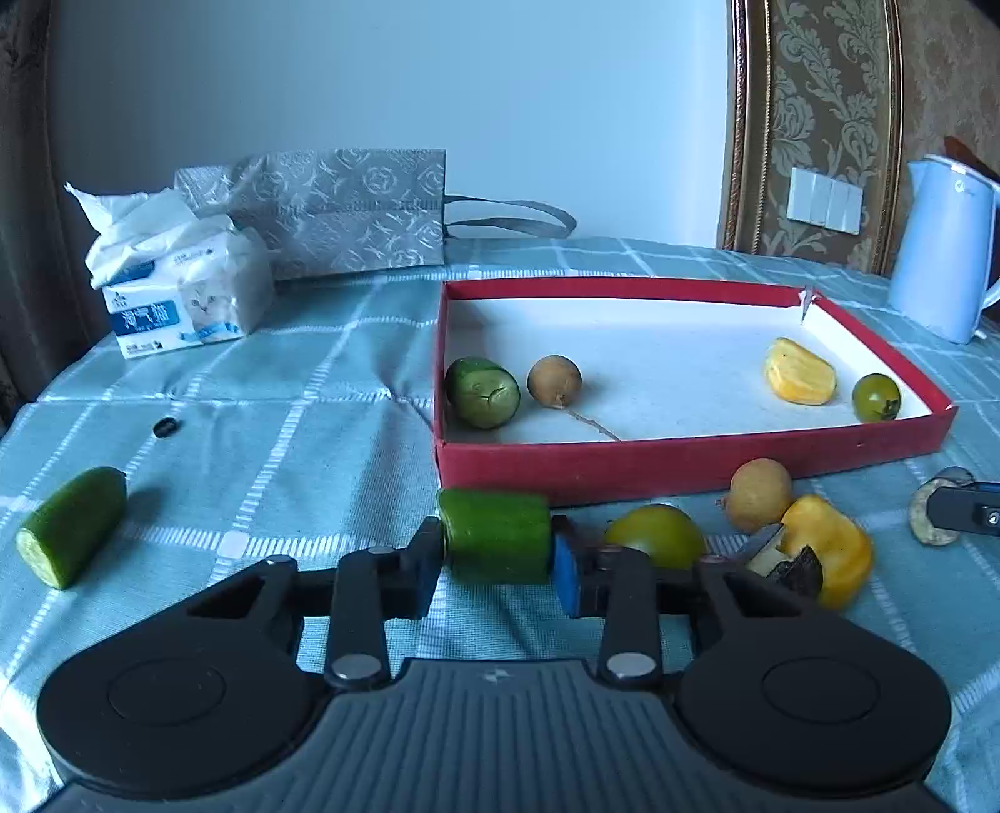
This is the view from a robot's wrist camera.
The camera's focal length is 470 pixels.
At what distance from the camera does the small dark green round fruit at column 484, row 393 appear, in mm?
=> I'd say 215mm.
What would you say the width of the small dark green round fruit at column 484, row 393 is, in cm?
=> Somewhere near 3.7cm.
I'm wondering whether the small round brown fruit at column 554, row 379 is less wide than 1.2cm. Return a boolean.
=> false
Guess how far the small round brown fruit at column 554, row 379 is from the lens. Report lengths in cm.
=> Maybe 22.9cm.
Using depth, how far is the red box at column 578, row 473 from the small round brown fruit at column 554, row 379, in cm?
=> Somewhere around 6.9cm.
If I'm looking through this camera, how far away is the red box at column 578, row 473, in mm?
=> Approximately 172mm.
